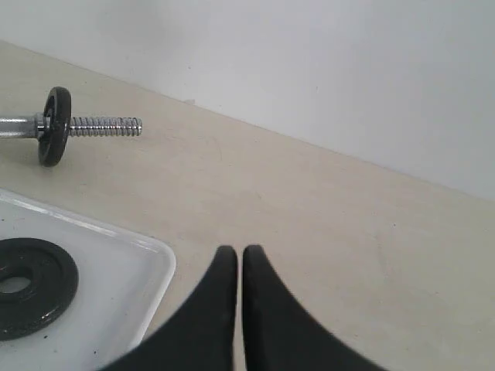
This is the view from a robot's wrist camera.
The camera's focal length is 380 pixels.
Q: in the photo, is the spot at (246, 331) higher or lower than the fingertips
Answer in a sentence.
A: In the photo, the spot at (246, 331) appears lower than the fingertips.
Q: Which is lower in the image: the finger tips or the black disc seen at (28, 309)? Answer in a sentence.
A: In the image, the black disc seen at (28, 309) appears lower than the finger tips.
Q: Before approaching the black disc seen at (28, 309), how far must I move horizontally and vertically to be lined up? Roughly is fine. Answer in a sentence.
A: 16 cm left and 12 cm down should do it.
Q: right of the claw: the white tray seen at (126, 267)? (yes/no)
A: no
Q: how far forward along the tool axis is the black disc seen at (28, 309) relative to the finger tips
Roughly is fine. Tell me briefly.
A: Estimated 13 cm.
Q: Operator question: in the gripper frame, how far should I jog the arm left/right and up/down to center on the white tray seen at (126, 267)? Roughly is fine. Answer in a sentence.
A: To center the white tray seen at (126, 267) on the tool axis, the gripper moves 11 cm left and 13 cm down.
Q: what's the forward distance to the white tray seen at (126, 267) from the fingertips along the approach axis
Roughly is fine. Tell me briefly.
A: Roughly 20 cm.
